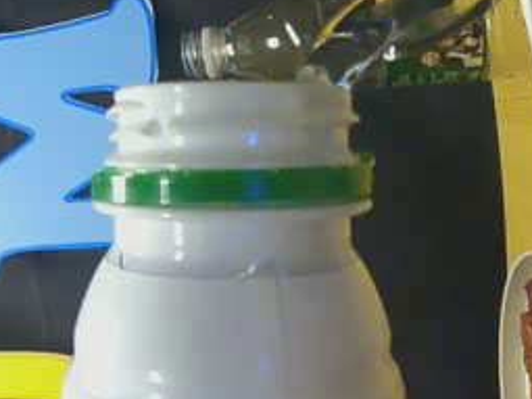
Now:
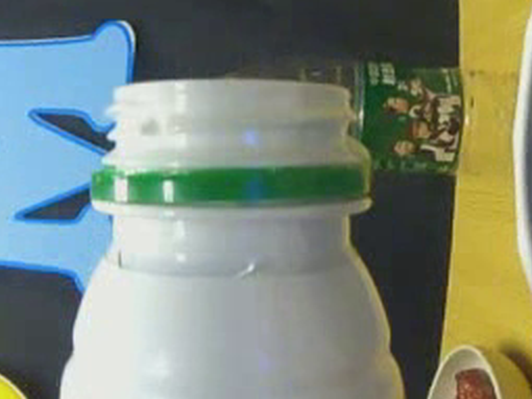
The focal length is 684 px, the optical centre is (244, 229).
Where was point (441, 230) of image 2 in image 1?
[485, 137]
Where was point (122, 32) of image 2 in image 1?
[138, 2]
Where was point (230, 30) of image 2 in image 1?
out of view
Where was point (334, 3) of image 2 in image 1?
out of view
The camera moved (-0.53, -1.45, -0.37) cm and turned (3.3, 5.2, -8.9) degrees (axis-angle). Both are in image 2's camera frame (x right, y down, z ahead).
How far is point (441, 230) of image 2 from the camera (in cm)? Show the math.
In image 1: (485, 137)
Lens distortion: too large to triangulate
Depth by eye ≈ 72.2 cm
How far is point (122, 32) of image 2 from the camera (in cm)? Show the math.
In image 1: (138, 2)
Lens distortion: too large to triangulate
Depth by eye ≈ 78.6 cm
